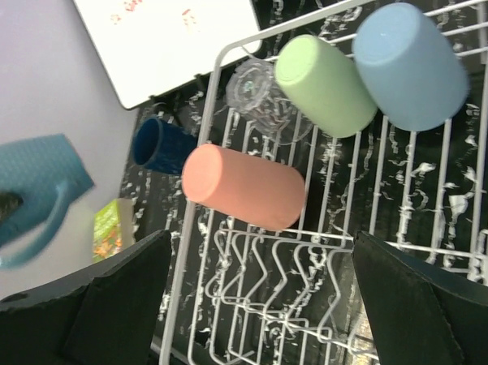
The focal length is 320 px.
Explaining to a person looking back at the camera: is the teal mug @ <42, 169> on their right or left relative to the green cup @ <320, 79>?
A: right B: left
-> A: right
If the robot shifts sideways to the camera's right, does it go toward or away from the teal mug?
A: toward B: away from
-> B: away from
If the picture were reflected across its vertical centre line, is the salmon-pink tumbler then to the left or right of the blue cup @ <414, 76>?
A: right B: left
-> A: right
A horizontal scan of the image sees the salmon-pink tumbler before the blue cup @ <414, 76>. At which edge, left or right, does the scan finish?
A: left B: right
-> B: right
